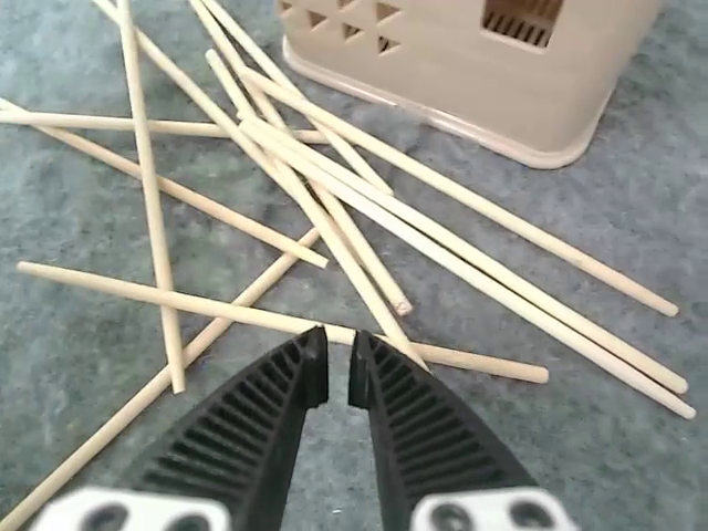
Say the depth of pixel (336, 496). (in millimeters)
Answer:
Depth: 167 mm.
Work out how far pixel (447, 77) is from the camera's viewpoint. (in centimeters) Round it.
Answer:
About 19 cm.
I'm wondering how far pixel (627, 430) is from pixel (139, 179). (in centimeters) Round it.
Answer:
It's about 21 cm.
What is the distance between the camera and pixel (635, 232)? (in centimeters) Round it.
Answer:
About 19 cm from the camera.
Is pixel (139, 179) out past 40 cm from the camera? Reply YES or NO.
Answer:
NO.
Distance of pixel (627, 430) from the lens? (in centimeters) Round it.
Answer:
The camera is 17 cm from pixel (627, 430).
